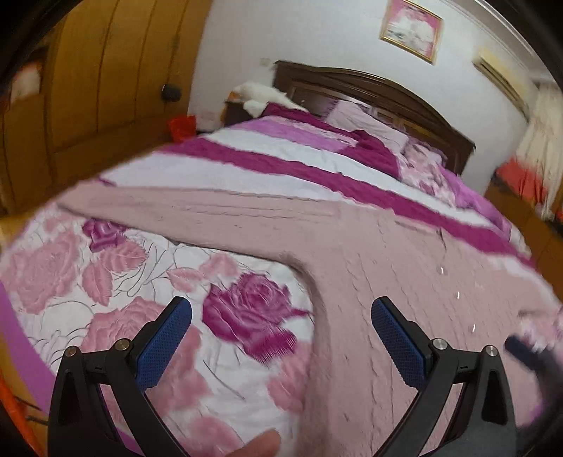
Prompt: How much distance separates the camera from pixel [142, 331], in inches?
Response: That's 2.7 inches.

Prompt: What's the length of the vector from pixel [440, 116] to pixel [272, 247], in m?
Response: approx 2.193 meters

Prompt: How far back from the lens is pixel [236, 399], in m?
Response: Around 0.115 meters.

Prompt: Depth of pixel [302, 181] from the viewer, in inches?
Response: Close to 16.8 inches.

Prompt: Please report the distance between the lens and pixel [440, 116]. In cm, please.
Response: Close to 137.5 centimeters.

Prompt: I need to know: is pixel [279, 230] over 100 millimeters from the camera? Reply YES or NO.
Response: YES

